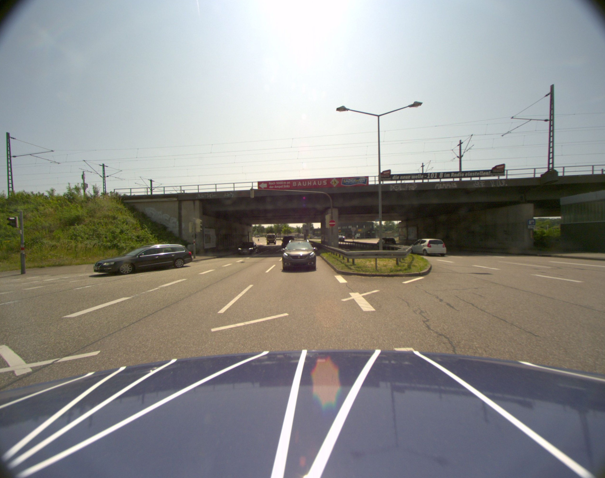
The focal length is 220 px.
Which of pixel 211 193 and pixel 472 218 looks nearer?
pixel 211 193

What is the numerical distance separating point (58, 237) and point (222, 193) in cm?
1377

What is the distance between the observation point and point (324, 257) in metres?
16.7

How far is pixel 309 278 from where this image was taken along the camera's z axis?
9202 mm

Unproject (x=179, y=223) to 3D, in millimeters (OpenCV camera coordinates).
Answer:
(-14377, -1833, 25619)

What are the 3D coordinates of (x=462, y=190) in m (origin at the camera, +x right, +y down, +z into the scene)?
(17.54, -5.25, 23.66)

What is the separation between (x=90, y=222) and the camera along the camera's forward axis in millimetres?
21333

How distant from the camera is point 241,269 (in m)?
13.0

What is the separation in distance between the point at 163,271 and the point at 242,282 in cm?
736

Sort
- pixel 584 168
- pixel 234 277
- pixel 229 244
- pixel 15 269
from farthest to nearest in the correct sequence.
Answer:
pixel 229 244
pixel 584 168
pixel 15 269
pixel 234 277

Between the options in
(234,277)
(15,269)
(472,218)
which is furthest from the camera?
(472,218)

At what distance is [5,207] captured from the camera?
83.7ft

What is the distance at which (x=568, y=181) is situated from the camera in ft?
67.3

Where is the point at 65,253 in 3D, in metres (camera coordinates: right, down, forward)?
(-17.76, 1.08, 16.46)

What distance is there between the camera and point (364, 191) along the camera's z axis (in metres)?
22.8

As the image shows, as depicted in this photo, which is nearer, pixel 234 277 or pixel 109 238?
pixel 234 277

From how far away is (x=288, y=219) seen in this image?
41.5m

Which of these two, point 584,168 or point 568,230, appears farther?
point 584,168

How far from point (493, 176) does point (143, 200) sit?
3775 cm

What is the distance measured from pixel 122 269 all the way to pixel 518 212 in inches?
1343

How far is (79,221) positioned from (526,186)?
142ft

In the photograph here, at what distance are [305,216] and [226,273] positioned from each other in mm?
26563

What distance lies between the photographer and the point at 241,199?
26.6m
